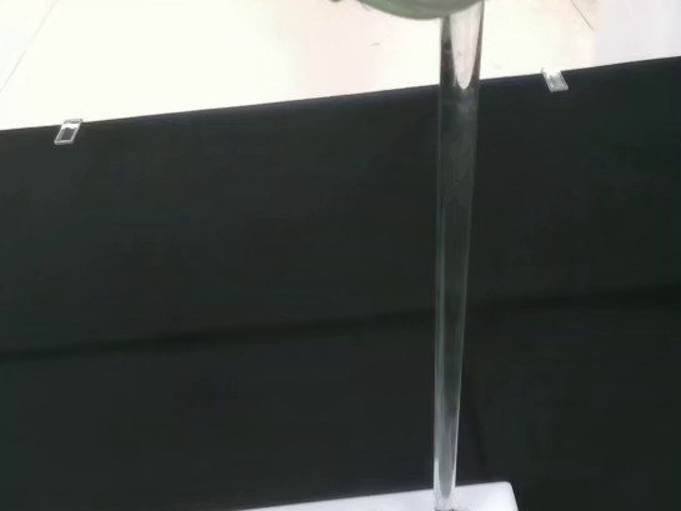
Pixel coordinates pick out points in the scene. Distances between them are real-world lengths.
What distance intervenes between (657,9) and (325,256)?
0.955m

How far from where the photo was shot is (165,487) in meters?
0.457

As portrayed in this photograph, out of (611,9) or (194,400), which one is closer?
(194,400)

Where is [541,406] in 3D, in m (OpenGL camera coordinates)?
(0.126, -0.095, -0.475)

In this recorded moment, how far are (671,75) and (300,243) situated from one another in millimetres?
442

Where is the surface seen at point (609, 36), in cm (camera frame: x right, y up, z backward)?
(52.1, 42.4, -149.2)

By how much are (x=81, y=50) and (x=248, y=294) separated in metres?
2.656

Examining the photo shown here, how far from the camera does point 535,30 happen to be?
274.8 centimetres

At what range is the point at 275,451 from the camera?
0.469 metres

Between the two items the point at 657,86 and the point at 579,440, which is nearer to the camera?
the point at 579,440

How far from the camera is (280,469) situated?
1.505ft

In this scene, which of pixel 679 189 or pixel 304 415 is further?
pixel 679 189

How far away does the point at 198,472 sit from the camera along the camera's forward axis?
0.463 m

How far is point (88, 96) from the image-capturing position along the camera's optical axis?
2642 millimetres

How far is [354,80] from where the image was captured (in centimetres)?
255.2

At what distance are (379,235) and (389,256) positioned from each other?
0.097ft

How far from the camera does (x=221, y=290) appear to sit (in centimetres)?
59.3
